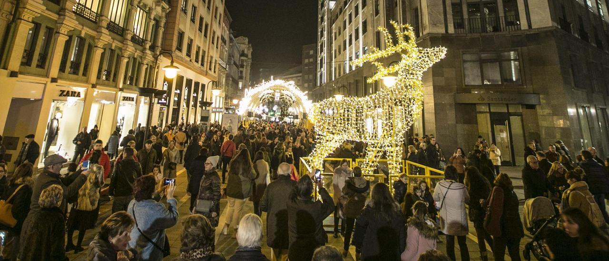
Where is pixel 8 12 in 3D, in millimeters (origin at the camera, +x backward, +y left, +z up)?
(-9938, 12916, 5143)

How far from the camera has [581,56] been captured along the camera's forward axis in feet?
53.8

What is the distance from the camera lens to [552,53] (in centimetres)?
1459

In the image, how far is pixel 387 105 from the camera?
8.38m

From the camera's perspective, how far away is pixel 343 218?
17.2ft

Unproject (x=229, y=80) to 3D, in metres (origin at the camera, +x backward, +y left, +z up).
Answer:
(-51.22, 16.87, 11.19)

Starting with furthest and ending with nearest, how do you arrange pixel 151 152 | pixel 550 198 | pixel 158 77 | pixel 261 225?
pixel 158 77 → pixel 151 152 → pixel 550 198 → pixel 261 225

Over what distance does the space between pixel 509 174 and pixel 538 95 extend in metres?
6.15

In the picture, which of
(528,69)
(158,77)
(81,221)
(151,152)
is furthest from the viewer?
(158,77)

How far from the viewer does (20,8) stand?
10.2m

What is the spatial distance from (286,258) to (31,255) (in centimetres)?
337

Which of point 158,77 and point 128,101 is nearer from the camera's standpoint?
point 128,101

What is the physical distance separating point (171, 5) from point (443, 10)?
24.7 meters

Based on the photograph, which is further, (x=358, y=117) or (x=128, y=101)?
(x=128, y=101)

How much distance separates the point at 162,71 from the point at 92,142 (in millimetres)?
10676

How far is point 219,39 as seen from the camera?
117ft

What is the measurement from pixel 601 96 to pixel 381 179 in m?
24.6

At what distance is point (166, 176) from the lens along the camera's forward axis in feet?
25.1

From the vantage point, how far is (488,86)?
50.9 feet

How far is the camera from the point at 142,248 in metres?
2.85

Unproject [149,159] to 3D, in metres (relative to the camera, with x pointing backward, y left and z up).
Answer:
(-7.29, 4.96, -0.94)

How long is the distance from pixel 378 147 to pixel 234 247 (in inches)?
220

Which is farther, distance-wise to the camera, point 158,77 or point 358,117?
point 158,77
